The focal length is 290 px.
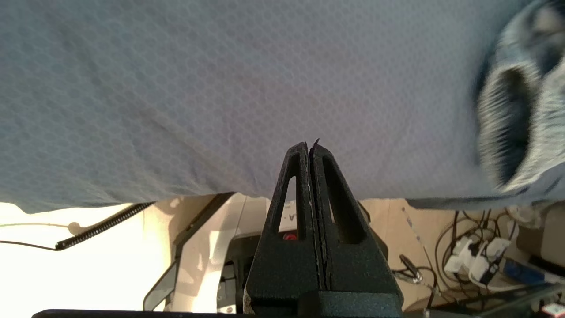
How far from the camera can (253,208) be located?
0.574 meters

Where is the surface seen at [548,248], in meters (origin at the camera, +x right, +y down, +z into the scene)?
(1.094, 0.354, 1.172)

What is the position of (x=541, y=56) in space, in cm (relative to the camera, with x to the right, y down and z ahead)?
(24.0, -9.9, 26.5)

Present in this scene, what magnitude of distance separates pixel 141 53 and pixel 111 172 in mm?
90

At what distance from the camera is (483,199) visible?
0.443m

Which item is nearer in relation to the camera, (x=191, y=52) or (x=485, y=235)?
(x=191, y=52)

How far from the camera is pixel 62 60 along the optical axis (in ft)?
0.539

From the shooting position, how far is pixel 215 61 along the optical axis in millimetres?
196

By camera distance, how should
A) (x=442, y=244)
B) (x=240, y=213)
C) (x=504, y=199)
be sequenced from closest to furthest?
(x=504, y=199) → (x=240, y=213) → (x=442, y=244)

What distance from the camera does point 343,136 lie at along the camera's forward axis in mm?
257

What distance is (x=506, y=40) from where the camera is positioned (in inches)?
10.80

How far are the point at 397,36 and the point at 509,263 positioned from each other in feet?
4.704

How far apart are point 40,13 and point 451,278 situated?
143.6 centimetres

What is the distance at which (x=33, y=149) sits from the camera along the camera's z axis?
183 millimetres

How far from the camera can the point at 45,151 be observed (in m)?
0.185

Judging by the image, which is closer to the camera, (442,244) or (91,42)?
(91,42)

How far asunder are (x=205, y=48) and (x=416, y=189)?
0.274m

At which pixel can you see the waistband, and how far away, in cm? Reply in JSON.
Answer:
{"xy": [508, 128], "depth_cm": 30.0}
